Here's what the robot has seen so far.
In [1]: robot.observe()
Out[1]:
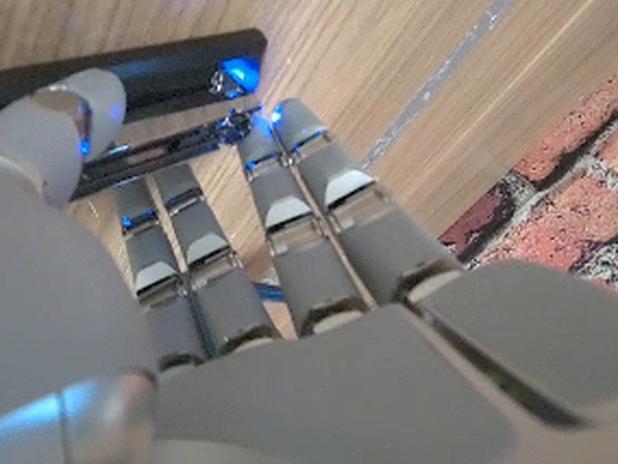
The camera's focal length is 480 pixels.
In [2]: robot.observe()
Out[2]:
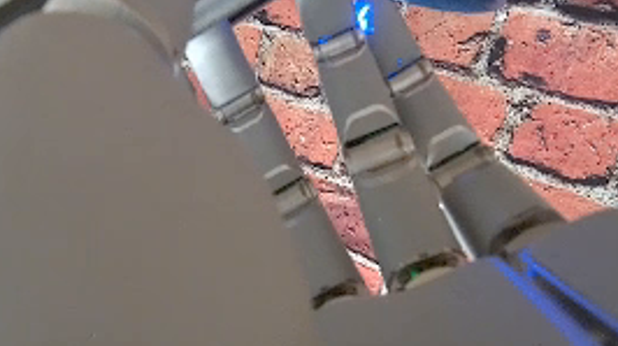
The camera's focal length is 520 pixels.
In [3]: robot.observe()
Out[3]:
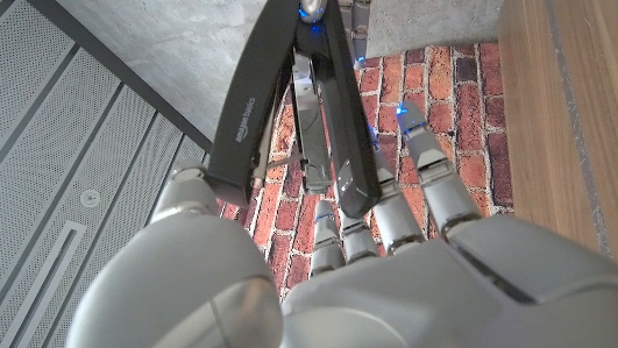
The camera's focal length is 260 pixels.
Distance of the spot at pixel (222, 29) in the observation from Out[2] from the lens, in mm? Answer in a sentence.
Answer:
The range from the camera to the spot at pixel (222, 29) in the observation from Out[2] is 138 millimetres.
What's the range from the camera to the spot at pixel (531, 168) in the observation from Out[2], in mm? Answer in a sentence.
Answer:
The spot at pixel (531, 168) in the observation from Out[2] sits 529 millimetres from the camera.
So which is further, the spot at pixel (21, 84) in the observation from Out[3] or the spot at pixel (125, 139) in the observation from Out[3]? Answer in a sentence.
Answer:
Out of the spot at pixel (21, 84) in the observation from Out[3] and the spot at pixel (125, 139) in the observation from Out[3], the one further from the camera is the spot at pixel (125, 139) in the observation from Out[3].
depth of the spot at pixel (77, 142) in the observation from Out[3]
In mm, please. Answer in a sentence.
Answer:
The depth of the spot at pixel (77, 142) in the observation from Out[3] is 1120 millimetres.
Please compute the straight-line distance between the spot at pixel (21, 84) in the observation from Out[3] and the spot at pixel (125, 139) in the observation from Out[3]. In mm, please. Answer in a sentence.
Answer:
Measured point to point, the spot at pixel (21, 84) in the observation from Out[3] and the spot at pixel (125, 139) in the observation from Out[3] are 373 millimetres apart.
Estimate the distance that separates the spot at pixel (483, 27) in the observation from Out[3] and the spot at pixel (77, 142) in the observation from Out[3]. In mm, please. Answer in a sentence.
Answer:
Measured in 3D, the distance from the spot at pixel (483, 27) in the observation from Out[3] to the spot at pixel (77, 142) in the observation from Out[3] is 1561 millimetres.
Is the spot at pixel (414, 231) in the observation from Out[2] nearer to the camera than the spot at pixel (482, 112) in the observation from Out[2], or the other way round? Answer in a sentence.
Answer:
Out of the spot at pixel (482, 112) in the observation from Out[2] and the spot at pixel (414, 231) in the observation from Out[2], closest to the camera is the spot at pixel (414, 231) in the observation from Out[2].
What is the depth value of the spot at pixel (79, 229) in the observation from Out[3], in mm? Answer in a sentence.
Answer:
Relative to the camera, the spot at pixel (79, 229) in the observation from Out[3] sits at a depth of 1109 millimetres.
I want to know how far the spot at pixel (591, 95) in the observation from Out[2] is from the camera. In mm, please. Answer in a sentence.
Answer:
The estimated depth of the spot at pixel (591, 95) in the observation from Out[2] from the camera is 510 millimetres.
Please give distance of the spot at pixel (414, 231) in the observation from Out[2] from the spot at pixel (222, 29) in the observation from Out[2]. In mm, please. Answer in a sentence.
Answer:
Measured point to point, the spot at pixel (414, 231) in the observation from Out[2] and the spot at pixel (222, 29) in the observation from Out[2] are 71 millimetres apart.
